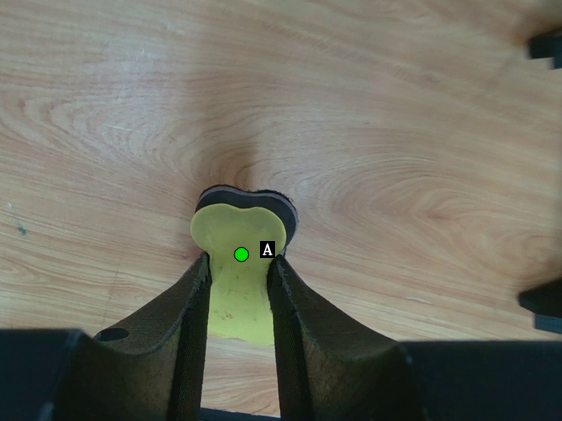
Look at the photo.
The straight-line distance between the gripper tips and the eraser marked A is 13 millimetres.
